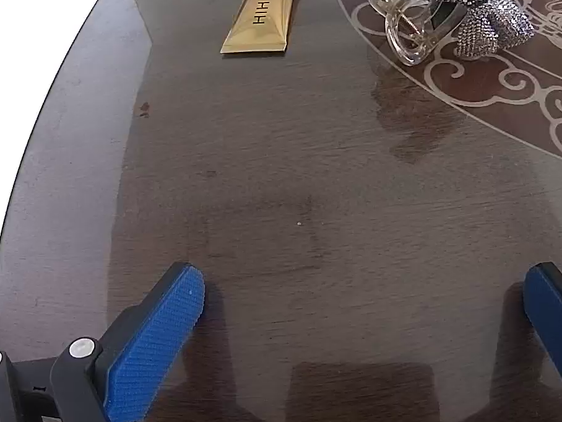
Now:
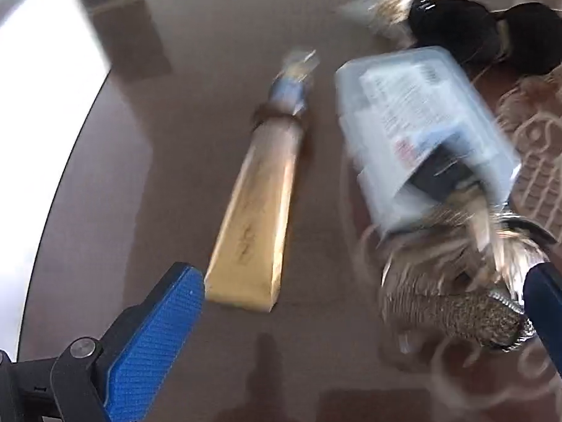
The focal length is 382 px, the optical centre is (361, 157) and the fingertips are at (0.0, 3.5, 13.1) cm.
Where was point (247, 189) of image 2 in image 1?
out of view
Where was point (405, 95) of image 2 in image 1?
out of view
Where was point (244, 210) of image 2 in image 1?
out of view
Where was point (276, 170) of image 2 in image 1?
out of view
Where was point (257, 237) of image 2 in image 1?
[270, 7]
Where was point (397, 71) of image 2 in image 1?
out of view
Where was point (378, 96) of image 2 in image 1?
out of view
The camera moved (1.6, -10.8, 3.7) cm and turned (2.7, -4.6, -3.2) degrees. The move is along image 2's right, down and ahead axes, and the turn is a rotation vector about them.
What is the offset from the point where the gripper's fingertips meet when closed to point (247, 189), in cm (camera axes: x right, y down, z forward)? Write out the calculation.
Match in image 1: out of view, so can't triangulate
Depth ≈ 17.5 cm
Right of the camera ≈ -5.4 cm
Down from the camera ≈ 1.5 cm
Offset = (right, down, depth) − fingertips = (-5.4, 1.5, 17.5) − (0.0, 3.5, 13.1) = (-5.4, -2.0, 4.4) cm
Is that point where the fingertips would close? no
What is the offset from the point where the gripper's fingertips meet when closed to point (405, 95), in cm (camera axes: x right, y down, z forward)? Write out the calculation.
Match in image 1: out of view, so can't triangulate
Depth ≈ 17.6 cm
Right of the camera = (x − centre x) × depth ÷ focal length = (405 − 361) × 17.6 ÷ 382 = 2.0 cm
Down from the camera = (y − centre y) × depth ÷ focal length = (95 − 157) × 17.6 ÷ 382 = -2.9 cm
Offset = (right, down, depth) − fingertips = (2.0, -2.9, 17.6) − (0.0, 3.5, 13.1) = (2.0, -6.4, 4.5) cm
Is that point where the fingertips would close? no
